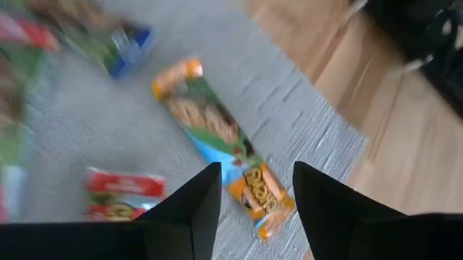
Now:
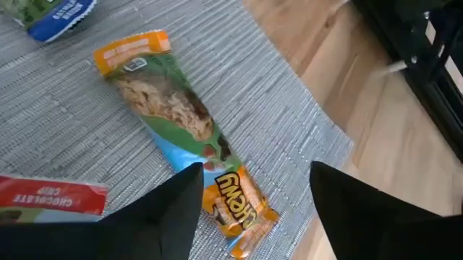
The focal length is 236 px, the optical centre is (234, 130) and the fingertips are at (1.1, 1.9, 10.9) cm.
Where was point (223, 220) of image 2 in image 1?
[250, 206]
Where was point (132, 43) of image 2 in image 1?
[175, 71]
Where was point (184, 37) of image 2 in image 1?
[213, 61]
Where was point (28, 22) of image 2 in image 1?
[107, 64]
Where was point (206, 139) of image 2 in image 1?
[234, 141]
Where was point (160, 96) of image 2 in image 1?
[197, 110]
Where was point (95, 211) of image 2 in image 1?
[157, 195]
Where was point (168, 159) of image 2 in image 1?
[206, 158]
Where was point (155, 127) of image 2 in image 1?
[195, 134]
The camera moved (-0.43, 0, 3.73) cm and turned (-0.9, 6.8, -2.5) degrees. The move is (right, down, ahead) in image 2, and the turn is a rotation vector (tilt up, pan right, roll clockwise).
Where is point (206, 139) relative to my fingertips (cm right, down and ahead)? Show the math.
Same point in image 1: (234, 141)
Lens distortion: small
Without the rotation = (234, 141) rotated by (0.9, -6.8, 2.5) degrees = (205, 137)
Shift in y = 137 - 139 = -2 px, too small to triangulate
Depth by eye ≈ 11.9 cm
Right of the camera = (x - centre x) × depth / focal length = (206 - 234) × 11.9 / 236 = -1.4 cm
Down from the camera = (y - centre y) × depth / focal length = (139 - 130) × 11.9 / 236 = 0.5 cm
From the fingertips = (right, down, depth) - fingertips = (-1.4, 0.5, 11.9) - (1.1, 1.9, 10.9) = (-2.5, -1.4, 1.0) cm
Would closing now pinch that exact spot? maybe
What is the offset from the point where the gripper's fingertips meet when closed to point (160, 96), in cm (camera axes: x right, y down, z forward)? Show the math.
Same point in image 1: (197, 110)
Lens distortion: small
Without the rotation = (197, 110) rotated by (0.9, -6.8, 2.5) degrees = (169, 103)
Shift in x = 169 - 160 = 9 px, too small to triangulate
Depth by eye ≈ 11.3 cm
Right of the camera = (x - centre x) × depth / focal length = (160 - 234) × 11.3 / 236 = -3.5 cm
Down from the camera = (y - centre y) × depth / focal length = (96 - 130) × 11.3 / 236 = -1.6 cm
From the fingertips = (right, down, depth) - fingertips = (-3.5, -1.6, 11.3) - (1.1, 1.9, 10.9) = (-4.6, -3.5, 0.4) cm
Would closing now pinch that exact spot? no
